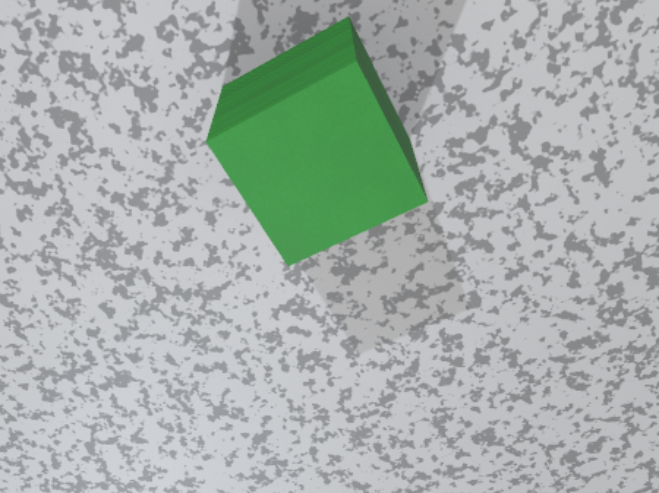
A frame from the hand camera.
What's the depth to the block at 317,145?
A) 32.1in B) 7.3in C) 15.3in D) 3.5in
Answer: B
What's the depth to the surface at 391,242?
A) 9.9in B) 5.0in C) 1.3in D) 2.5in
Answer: A
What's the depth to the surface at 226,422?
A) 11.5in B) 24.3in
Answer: A
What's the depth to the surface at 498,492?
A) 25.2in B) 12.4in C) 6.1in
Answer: B
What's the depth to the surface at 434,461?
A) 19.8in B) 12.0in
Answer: B
